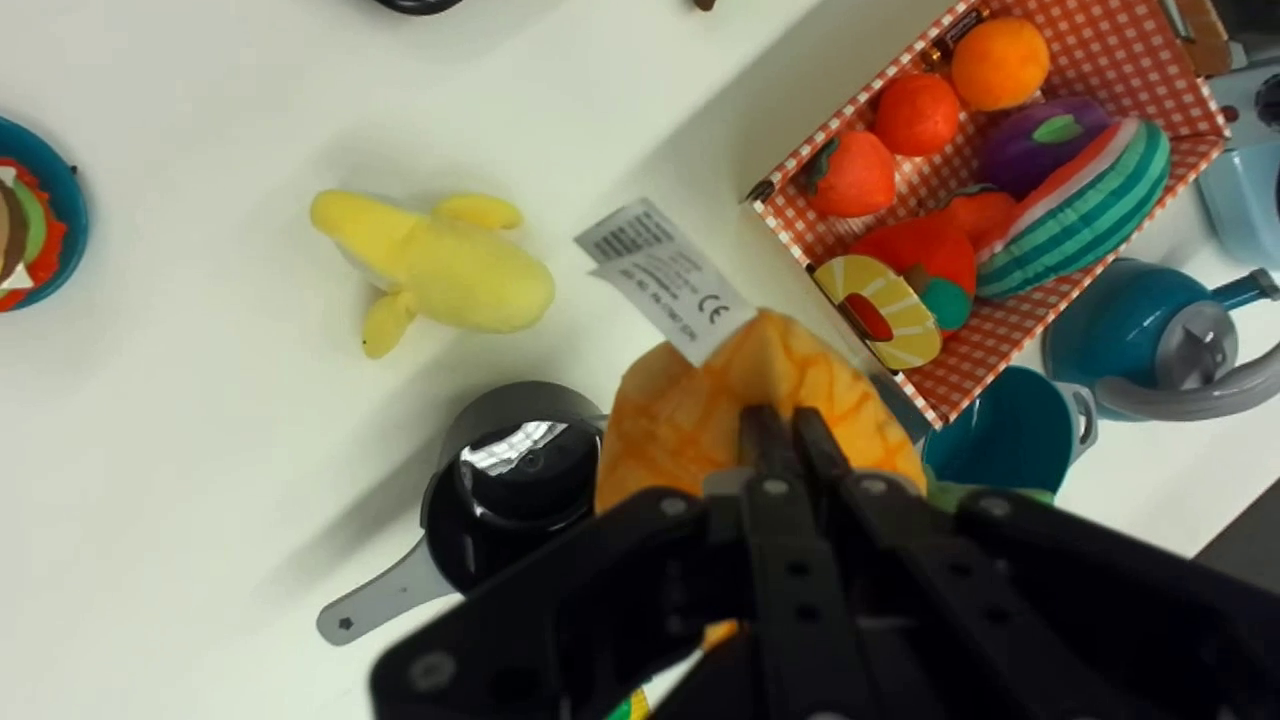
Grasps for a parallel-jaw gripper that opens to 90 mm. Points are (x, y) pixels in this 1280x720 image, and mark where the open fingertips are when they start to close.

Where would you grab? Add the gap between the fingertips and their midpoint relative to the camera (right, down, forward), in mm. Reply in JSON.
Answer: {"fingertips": [[419, 189], [433, 338]], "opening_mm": 80, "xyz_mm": [-117, -52, 398]}

